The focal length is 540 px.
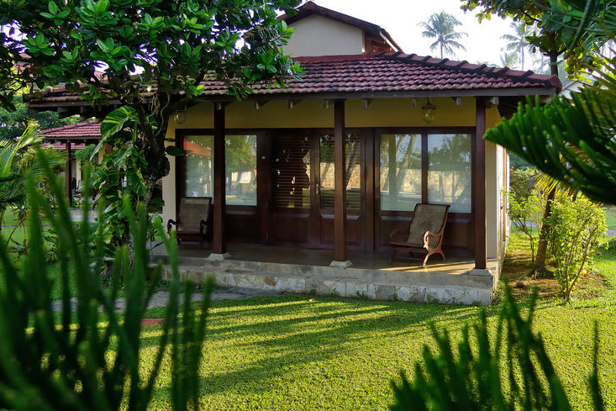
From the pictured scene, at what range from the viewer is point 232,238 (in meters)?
12.8

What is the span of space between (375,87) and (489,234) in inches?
153

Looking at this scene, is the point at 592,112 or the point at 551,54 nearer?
the point at 592,112

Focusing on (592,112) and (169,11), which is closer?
(592,112)

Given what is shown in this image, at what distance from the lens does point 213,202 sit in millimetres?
11001

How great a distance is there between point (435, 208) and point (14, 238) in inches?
469

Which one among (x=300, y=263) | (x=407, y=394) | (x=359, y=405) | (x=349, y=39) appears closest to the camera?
(x=407, y=394)

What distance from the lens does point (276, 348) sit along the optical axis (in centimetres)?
667

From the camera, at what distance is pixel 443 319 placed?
7657mm

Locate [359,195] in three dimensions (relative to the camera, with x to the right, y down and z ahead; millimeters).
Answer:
(1107, -216, 11583)

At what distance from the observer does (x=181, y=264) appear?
10.8 m

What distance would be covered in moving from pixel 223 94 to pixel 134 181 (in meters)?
2.26

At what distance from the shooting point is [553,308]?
8207 millimetres

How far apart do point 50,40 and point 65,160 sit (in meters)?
1.84

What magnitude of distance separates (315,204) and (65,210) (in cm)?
1097

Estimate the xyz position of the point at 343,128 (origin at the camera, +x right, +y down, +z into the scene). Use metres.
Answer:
(0.64, -1.40, 9.78)

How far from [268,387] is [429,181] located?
6.74m

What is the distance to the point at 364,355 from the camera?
20.8 ft

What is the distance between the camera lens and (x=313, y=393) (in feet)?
17.3

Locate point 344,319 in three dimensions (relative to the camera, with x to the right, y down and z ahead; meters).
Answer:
(0.55, 1.67, 7.92)

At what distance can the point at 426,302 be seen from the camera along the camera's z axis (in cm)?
882

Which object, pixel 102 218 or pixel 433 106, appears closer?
pixel 102 218

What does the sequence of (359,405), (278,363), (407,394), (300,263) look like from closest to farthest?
1. (407,394)
2. (359,405)
3. (278,363)
4. (300,263)
